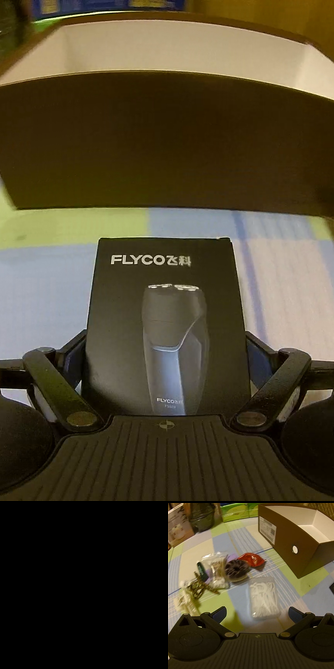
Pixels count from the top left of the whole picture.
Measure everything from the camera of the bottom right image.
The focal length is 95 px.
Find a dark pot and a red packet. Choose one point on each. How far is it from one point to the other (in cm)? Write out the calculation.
Dark pot: at (202, 517), depth ~ 26.2 cm
Red packet: at (252, 561), depth ~ 22.1 cm
Offset in the image plane ~ 30.3 cm
Depth offset = 26.2 - 22.1 = 4.1 cm
Straight-line distance = sqrt(offset in the image plane**2 + depth offset**2) = sqrt(30.3**2 + 4.1**2) = 30.6 cm
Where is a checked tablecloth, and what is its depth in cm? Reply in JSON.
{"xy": [293, 595], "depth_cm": 20.3}
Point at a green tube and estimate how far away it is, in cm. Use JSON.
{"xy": [201, 569], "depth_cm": 21.9}
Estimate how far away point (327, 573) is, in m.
0.23
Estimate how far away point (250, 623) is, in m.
0.17
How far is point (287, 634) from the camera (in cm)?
6.0
